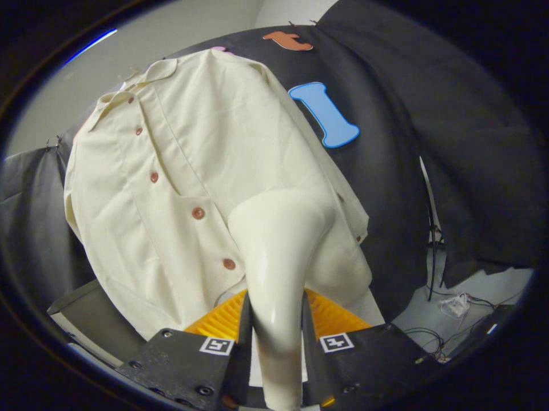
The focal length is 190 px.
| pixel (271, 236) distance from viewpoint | 13 centimetres. |
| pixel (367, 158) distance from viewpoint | 54 centimetres. |
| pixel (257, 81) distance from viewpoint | 21 centimetres. |
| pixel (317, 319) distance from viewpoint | 9 centimetres. |
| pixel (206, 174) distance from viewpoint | 21 centimetres. |
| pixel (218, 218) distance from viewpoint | 20 centimetres. |
